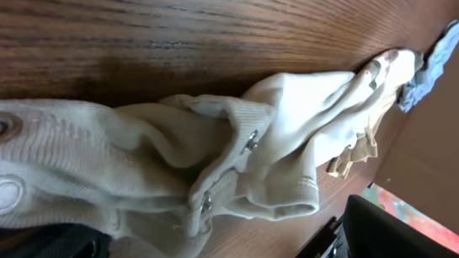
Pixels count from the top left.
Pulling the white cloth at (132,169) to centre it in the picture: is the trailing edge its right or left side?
left
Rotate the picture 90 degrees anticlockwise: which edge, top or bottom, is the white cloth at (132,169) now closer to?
bottom
